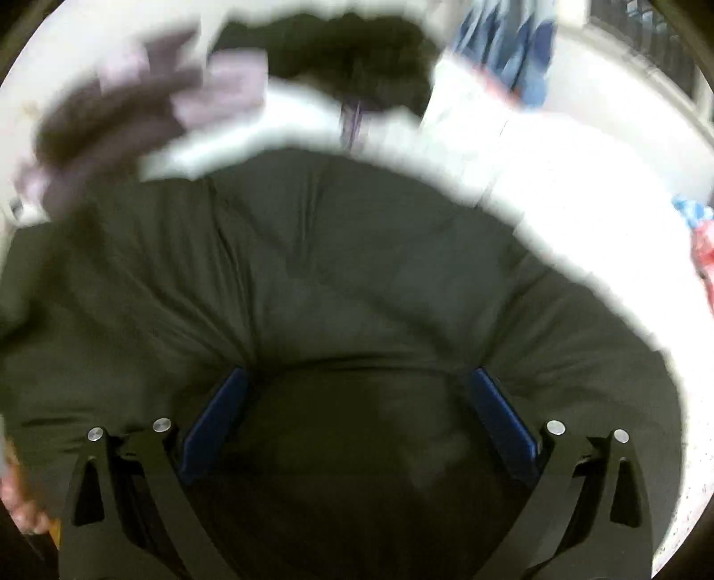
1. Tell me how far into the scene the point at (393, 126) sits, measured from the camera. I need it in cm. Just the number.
48.7
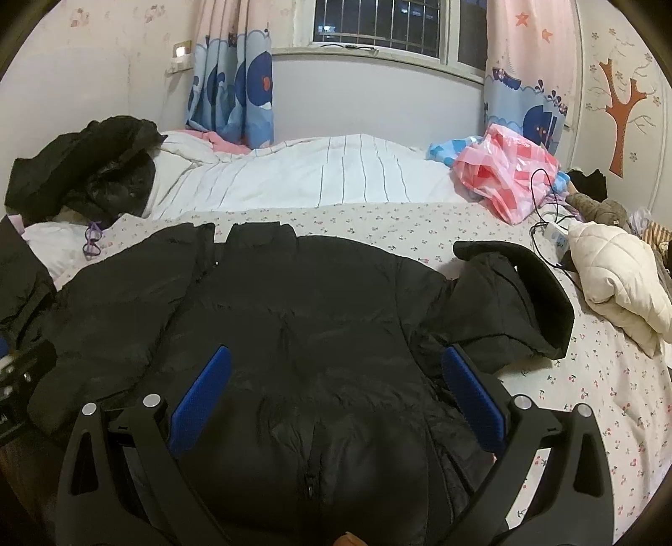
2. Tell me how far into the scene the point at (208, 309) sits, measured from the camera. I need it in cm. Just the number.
25.7
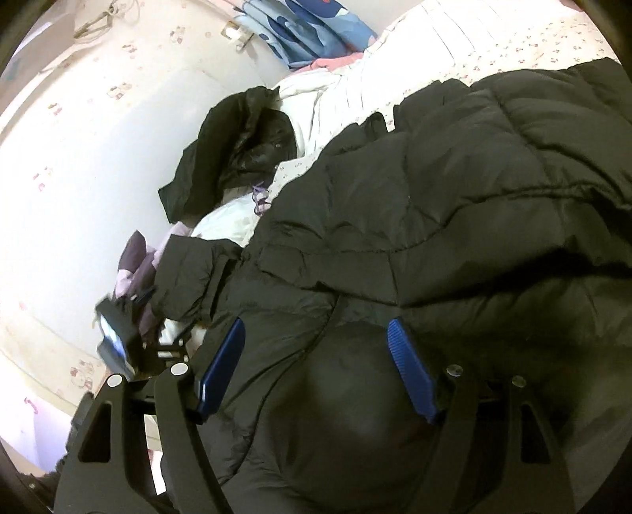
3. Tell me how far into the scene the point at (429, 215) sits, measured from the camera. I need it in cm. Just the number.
18.0
